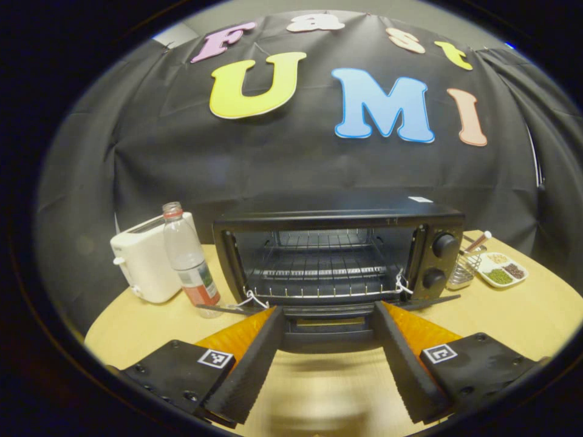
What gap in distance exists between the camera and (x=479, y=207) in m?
0.52

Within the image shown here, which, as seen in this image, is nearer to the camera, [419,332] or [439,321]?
[419,332]

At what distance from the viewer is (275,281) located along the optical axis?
1.194ft

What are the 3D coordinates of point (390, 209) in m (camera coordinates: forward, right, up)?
(0.237, 0.133, 0.015)

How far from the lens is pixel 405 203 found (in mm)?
268

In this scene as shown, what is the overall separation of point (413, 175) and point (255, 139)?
526 millimetres

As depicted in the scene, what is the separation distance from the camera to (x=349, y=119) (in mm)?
513

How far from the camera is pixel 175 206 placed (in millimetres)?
262

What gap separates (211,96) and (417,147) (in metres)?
0.74

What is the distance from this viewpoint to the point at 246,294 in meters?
0.30

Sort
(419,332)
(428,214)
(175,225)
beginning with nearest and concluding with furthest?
(419,332)
(428,214)
(175,225)

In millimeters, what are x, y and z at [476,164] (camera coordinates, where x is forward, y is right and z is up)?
(480, 721, 259)

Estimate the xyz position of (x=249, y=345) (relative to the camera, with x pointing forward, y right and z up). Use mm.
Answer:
(88, -28, -82)

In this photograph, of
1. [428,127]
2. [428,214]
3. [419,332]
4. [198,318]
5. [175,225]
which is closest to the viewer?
[419,332]

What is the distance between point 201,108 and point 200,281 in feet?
2.05

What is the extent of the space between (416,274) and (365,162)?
429 mm

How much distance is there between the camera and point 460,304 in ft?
0.76

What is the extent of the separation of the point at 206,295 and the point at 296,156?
48.1 cm

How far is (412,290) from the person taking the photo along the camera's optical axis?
243 millimetres

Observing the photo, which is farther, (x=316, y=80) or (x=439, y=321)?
(x=316, y=80)

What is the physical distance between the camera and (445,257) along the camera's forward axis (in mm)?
208

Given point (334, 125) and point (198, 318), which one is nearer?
point (198, 318)

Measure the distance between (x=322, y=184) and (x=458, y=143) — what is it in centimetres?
57.0
